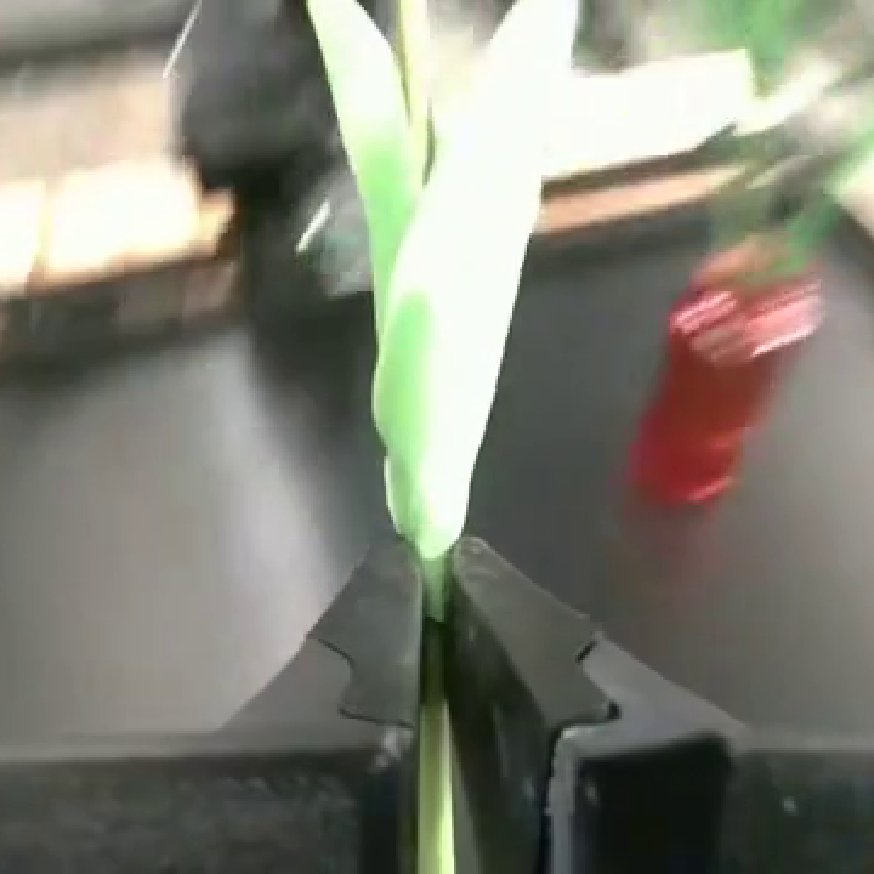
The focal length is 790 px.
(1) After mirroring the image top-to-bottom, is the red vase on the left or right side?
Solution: Right.
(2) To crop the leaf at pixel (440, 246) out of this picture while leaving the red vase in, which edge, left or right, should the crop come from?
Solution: Left.
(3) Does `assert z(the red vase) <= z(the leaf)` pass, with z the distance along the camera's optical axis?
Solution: No.
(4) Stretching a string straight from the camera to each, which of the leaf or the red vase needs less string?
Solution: The leaf.
